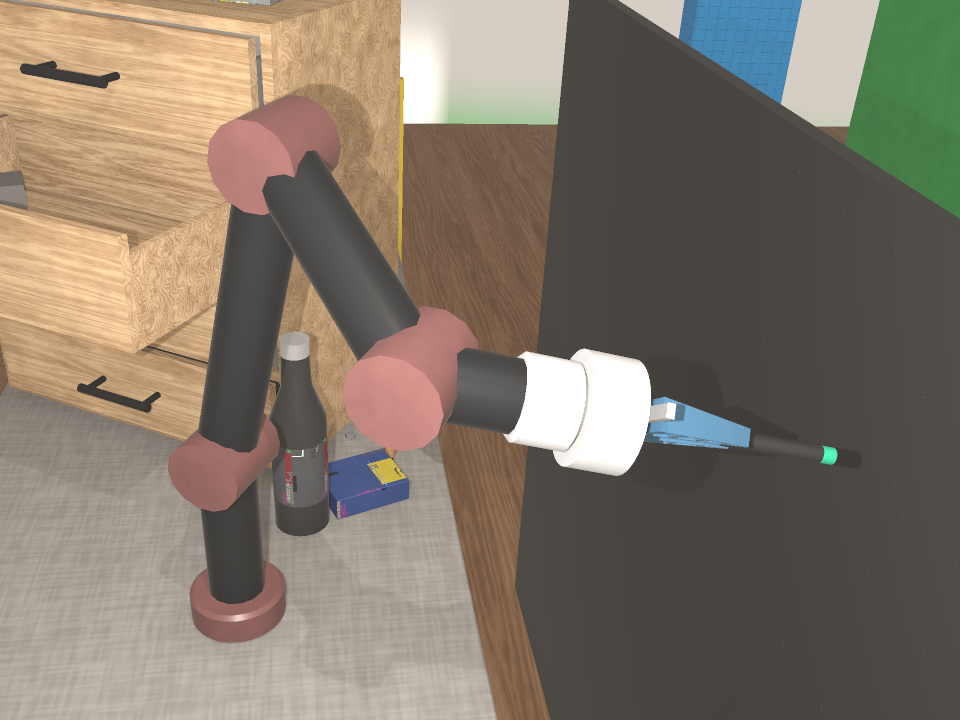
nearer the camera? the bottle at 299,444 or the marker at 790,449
The marker
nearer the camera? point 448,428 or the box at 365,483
The box at 365,483
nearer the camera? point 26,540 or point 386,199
Point 26,540
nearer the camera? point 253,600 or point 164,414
Point 253,600
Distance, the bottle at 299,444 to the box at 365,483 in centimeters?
13.0 cm
